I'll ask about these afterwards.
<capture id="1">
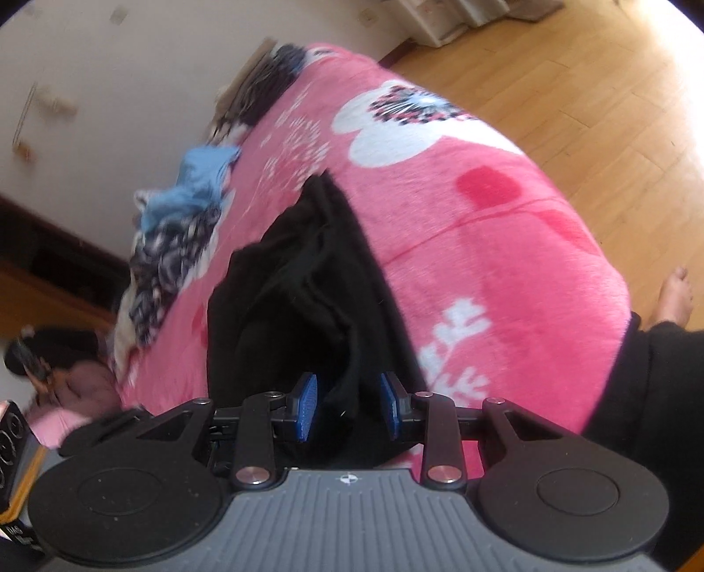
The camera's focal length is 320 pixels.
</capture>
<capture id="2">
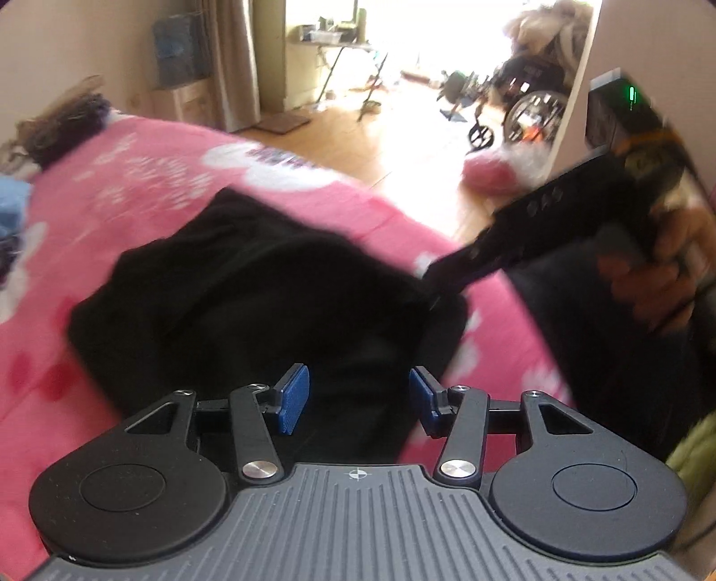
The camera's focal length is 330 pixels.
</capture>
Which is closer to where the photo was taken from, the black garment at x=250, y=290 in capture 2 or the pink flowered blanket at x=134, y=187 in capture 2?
the black garment

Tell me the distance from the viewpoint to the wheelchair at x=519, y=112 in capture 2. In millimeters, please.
1241 mm

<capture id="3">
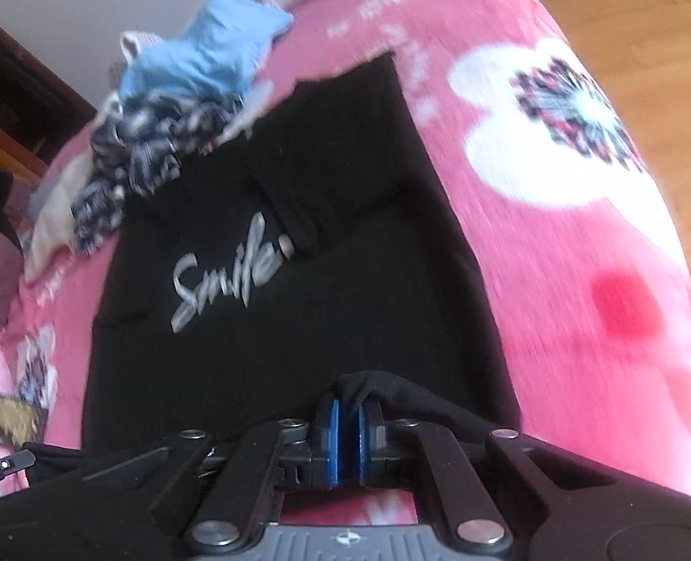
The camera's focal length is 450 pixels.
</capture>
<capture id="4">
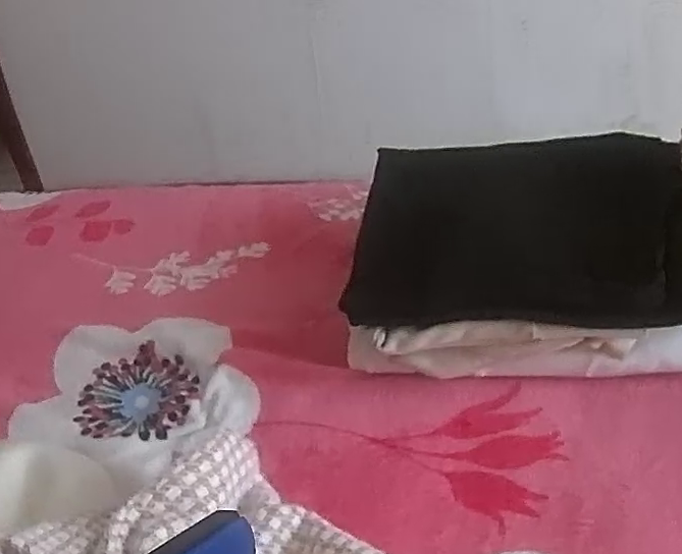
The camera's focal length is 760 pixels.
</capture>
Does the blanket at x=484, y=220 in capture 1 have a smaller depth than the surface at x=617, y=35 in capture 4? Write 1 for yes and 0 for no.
1

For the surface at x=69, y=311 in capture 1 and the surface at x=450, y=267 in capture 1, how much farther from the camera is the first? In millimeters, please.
1672 mm

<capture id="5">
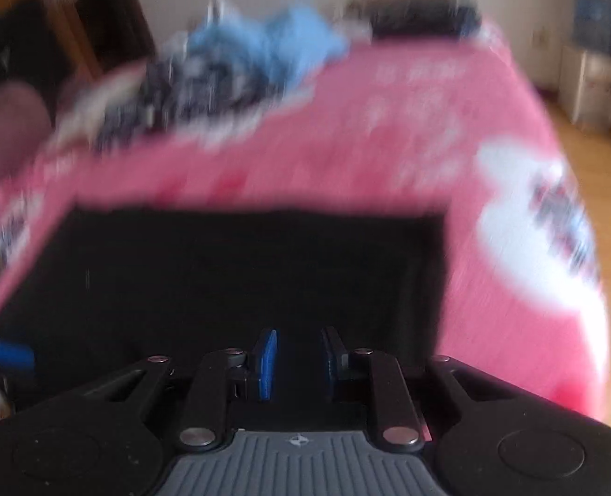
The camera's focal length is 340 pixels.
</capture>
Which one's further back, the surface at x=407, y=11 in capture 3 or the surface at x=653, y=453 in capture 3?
the surface at x=407, y=11 in capture 3

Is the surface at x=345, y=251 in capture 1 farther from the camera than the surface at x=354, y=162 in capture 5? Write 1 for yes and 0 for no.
0

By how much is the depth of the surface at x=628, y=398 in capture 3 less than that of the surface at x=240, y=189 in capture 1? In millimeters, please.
360 mm

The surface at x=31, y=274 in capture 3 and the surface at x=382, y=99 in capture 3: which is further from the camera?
the surface at x=31, y=274 in capture 3

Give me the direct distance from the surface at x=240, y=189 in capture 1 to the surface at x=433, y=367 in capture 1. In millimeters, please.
515 mm

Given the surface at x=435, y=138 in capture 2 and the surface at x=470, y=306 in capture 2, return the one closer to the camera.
the surface at x=470, y=306 in capture 2

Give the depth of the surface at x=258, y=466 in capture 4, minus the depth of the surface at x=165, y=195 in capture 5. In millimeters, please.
138 mm

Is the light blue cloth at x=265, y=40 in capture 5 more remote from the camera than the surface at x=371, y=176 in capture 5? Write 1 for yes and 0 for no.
1

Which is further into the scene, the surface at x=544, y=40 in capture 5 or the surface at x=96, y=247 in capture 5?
the surface at x=544, y=40 in capture 5

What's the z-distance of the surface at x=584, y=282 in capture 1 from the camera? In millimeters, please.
160 mm

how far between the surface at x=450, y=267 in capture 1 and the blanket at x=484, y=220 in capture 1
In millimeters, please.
42 mm

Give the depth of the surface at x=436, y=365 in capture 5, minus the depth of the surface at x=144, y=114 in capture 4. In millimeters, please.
-1612 mm

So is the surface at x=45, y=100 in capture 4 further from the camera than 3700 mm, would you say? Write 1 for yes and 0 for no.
0

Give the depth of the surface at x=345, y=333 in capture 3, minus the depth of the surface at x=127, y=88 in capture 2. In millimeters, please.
-811 mm

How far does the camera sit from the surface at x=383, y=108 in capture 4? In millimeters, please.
1529 mm

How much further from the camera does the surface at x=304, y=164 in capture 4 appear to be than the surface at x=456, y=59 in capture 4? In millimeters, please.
237 mm

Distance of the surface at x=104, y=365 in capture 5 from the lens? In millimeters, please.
229 mm

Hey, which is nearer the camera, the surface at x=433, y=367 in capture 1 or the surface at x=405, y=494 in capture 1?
the surface at x=405, y=494 in capture 1

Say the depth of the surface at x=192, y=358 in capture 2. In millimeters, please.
221 mm

